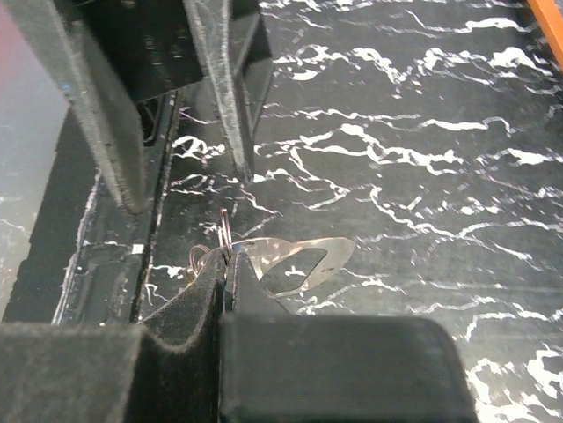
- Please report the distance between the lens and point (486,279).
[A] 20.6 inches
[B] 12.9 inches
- [B] 12.9 inches
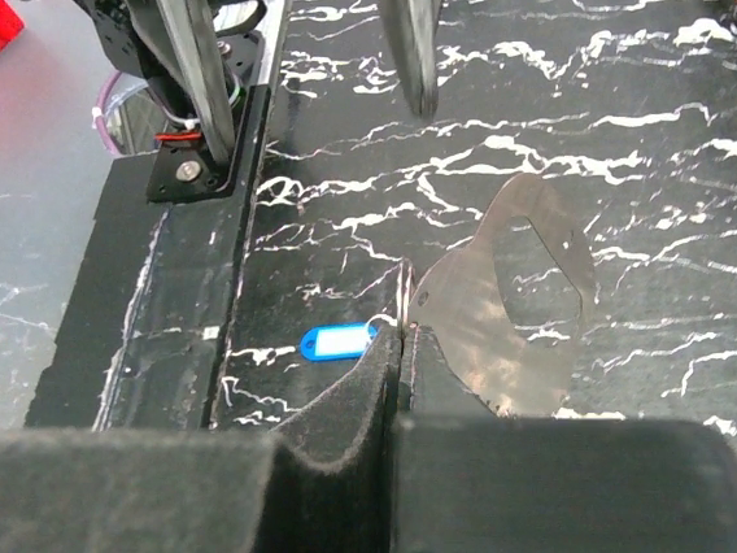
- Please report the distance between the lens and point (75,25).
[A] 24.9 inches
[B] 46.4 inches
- [A] 24.9 inches
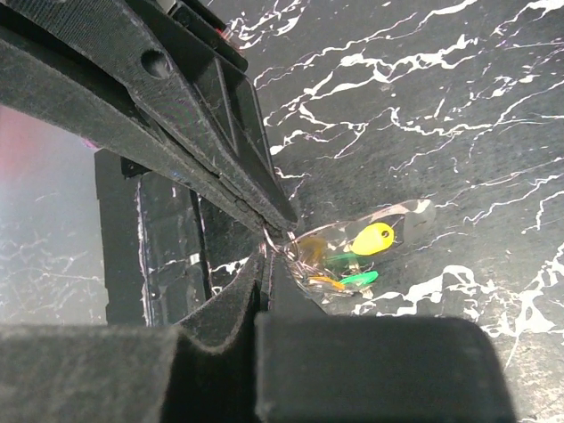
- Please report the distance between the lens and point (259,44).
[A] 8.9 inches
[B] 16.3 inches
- [B] 16.3 inches
